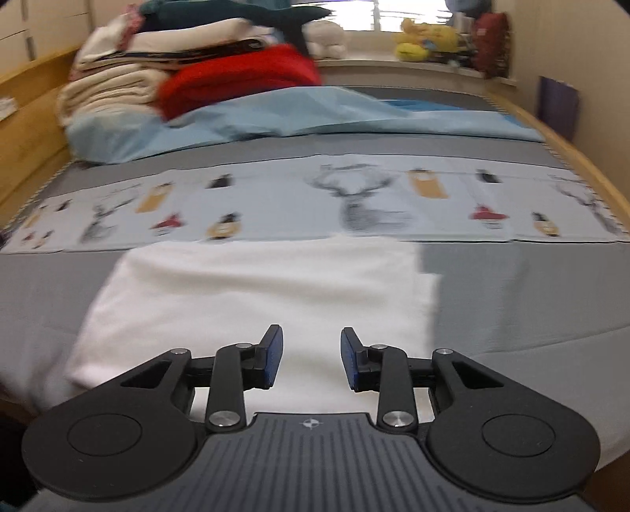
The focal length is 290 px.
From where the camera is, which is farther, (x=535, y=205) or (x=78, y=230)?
(x=78, y=230)

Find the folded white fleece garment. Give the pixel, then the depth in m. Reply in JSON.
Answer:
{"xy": [260, 292], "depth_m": 0.371}

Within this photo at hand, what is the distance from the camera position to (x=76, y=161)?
39.15 inches

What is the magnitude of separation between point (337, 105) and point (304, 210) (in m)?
0.439

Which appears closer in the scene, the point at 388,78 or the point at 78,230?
the point at 78,230

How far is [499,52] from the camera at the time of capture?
91.1cm

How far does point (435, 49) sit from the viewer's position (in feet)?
3.509

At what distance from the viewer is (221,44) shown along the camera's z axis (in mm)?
781

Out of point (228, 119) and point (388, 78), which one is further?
point (388, 78)

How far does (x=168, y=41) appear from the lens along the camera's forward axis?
30.06 inches

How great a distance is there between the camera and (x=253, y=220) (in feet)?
1.702

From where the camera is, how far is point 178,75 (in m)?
0.826

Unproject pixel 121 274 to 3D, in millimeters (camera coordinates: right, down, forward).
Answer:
(-315, 18, 409)

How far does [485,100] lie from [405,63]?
0.423m

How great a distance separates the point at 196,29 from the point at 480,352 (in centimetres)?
122.5

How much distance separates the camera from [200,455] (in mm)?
44

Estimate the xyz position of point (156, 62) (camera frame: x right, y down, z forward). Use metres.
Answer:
(-0.589, -0.759, 0.800)

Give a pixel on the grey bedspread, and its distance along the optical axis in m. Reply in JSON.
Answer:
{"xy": [532, 292], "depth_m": 0.342}

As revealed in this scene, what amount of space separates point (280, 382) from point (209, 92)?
2.988 ft
